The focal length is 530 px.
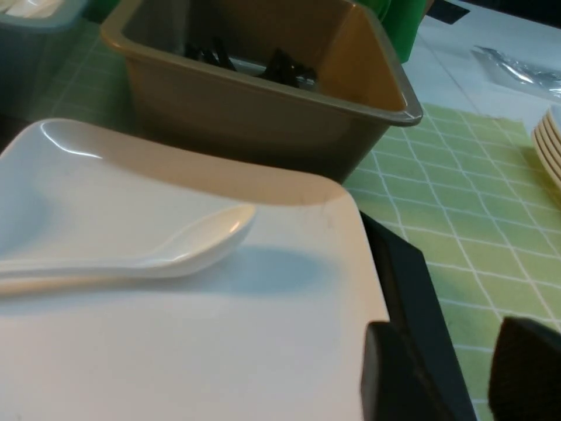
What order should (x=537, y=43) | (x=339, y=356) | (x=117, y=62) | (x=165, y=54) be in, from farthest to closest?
1. (x=537, y=43)
2. (x=117, y=62)
3. (x=165, y=54)
4. (x=339, y=356)

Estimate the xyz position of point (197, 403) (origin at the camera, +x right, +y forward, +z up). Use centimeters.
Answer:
(-3.8, 24.0, -8.8)

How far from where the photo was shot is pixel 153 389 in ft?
0.78

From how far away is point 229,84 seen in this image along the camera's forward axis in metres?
0.35

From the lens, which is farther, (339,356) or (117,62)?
(117,62)

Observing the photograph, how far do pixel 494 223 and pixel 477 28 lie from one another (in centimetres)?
76.5

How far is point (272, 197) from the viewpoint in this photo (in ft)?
1.25

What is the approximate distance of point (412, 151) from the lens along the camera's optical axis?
0.54m

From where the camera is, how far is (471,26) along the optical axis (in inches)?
43.49

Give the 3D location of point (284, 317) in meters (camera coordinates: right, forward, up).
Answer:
(0.002, 0.298, -0.060)

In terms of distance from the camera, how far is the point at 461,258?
0.41m

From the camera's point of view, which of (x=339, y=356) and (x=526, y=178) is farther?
(x=526, y=178)

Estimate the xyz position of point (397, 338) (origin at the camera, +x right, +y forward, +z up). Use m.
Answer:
(0.022, 0.102, -0.025)

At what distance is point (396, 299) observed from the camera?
0.31 meters

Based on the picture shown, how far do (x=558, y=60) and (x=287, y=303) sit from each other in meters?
0.98

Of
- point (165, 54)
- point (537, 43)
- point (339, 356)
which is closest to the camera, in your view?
point (339, 356)

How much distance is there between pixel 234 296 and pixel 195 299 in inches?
0.91

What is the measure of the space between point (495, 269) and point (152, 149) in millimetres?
270

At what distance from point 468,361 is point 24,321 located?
0.25m

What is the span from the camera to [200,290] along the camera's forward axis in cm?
29.6

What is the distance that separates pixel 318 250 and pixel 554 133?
34.4cm

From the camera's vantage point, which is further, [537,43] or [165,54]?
[537,43]

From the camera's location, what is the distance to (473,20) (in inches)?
45.90
